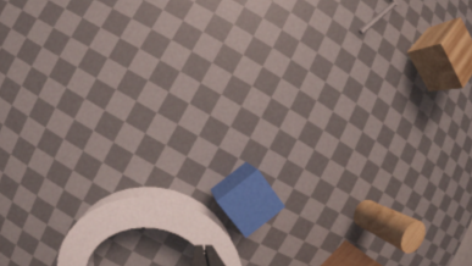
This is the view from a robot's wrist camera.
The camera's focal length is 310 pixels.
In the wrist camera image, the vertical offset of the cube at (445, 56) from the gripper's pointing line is 10.5 cm up.
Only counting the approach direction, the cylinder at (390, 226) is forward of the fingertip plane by 0.8 cm.
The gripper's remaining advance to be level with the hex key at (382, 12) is 4.9 cm.
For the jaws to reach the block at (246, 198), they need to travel 2.4 cm right, 2.0 cm up and 1.9 cm forward.
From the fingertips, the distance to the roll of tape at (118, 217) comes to 5.0 cm.
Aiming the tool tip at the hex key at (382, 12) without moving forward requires 13.6 cm right and 13.9 cm up.
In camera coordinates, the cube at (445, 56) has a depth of 16.5 cm.
